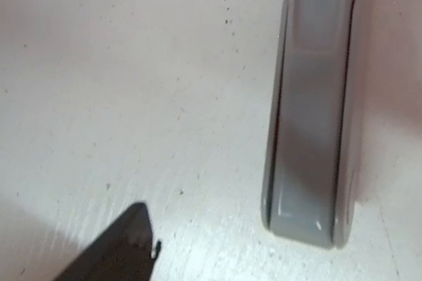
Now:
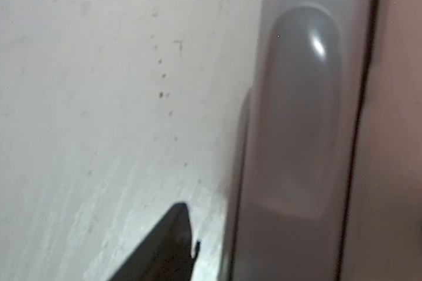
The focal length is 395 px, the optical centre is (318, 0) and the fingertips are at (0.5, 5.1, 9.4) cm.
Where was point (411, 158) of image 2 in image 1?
[398, 50]
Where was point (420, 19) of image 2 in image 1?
out of view
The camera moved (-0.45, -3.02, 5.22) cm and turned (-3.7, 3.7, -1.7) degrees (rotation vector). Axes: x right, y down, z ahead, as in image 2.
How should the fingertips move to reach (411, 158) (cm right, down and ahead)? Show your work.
Match in image 1: (398, 50)
Lens distortion: small
With the camera's turn undone = (398, 50) rotated by (3.7, -3.7, 1.7) degrees = (370, 26)
Disparity in y = 26 - 158 = -132 px
Pixels from centre = 26 - 0 = 26 px
Depth = (focal length × move down - pixels from centre × move ahead) / disparity = (395 × (-3.02) - 26 × 5.22) / (-132) = (-1192.9 - 135.72) / (-132) = -1328.62 / (-132) = 10.1 cm
Right of the camera ≈ 2.4 cm
Down from the camera ≈ 3.8 cm
From the fingertips = (right, down, depth) - fingertips = (2.4, 3.8, 10.1) - (0.5, 5.1, 9.4) = (1.9, -1.3, 0.7) cm
Would the fingertips close on that exact spot? maybe
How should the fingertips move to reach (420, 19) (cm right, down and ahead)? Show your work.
Match in image 1: out of view, so can't triangulate
Depth by eye ≈ 10.6 cm
Right of the camera = (x - centre x) × depth / focal length = (420 - 318) × 10.6 / 395 = 2.7 cm
Down from the camera = (y - centre y) × depth / focal length = (19 - 0) × 10.6 / 395 = 0.5 cm
From the fingertips = (right, down, depth) - fingertips = (2.7, 0.5, 10.6) - (0.5, 5.1, 9.4) = (2.2, -4.6, 1.2) cm
Would the fingertips close on that exact spot? no
